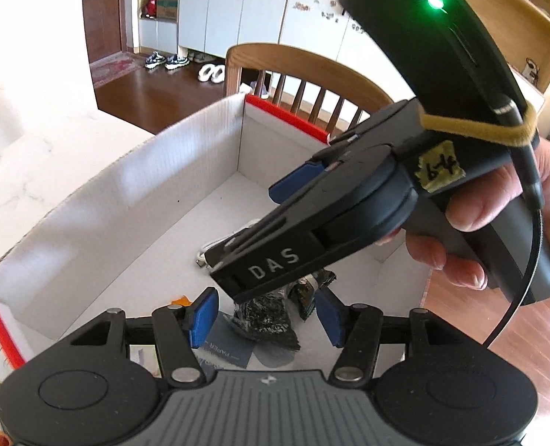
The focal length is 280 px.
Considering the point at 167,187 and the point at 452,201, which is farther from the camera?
the point at 167,187

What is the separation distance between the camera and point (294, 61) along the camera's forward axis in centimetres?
58.9

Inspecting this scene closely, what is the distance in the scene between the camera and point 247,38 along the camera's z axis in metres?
1.652

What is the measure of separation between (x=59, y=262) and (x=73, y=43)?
1.095m

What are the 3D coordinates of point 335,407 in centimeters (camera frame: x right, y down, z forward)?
(1.3, 3.9, 4.8)

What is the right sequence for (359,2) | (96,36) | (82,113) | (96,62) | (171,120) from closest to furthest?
(359,2) < (82,113) < (171,120) < (96,36) < (96,62)

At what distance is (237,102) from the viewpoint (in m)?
0.245

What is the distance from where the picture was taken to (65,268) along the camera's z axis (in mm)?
159

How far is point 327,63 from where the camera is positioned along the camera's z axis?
22.27 inches

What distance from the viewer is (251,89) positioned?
1.834 m

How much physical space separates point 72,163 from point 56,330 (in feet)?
0.772

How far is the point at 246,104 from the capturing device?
25.2 cm

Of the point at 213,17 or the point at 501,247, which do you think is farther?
the point at 213,17

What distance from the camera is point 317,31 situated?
1.390m

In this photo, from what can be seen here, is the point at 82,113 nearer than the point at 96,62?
Yes

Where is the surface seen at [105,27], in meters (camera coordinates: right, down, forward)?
(-1.647, -1.936, 1.824)

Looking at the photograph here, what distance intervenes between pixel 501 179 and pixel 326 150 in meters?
0.121

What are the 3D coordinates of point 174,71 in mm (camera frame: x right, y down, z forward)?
(-859, -1317, 2029)

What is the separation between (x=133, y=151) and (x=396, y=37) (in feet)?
0.576

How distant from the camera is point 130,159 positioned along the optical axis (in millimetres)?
175

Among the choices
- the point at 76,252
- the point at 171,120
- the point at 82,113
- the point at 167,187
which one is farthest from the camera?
the point at 171,120

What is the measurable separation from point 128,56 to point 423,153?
3032 mm

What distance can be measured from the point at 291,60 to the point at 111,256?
0.598 metres
